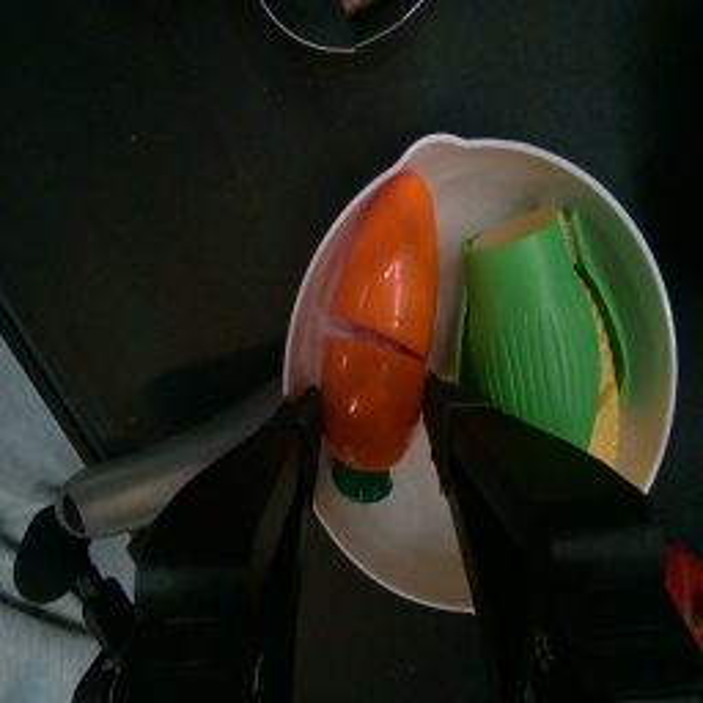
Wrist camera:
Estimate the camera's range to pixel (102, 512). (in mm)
About 167 millimeters.
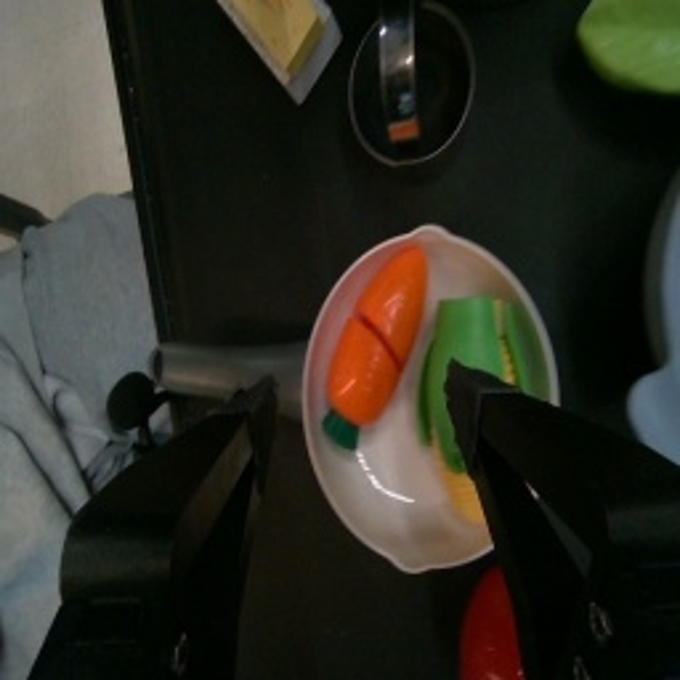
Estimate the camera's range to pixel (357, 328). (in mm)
About 215 millimeters.
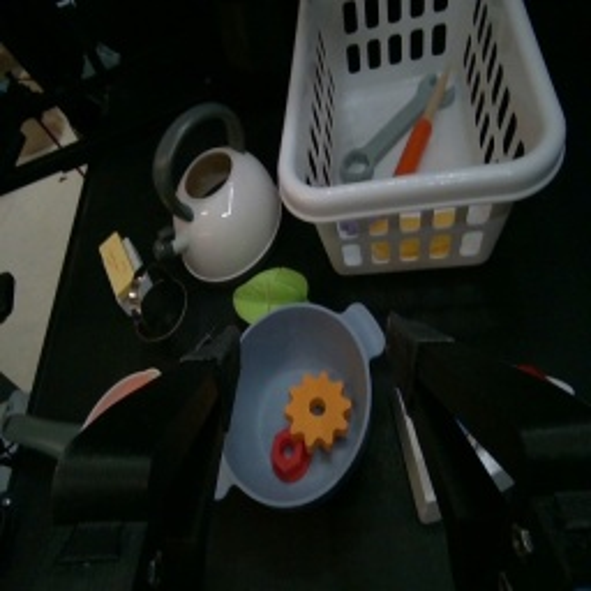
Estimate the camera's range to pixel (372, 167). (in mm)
About 397 millimeters.
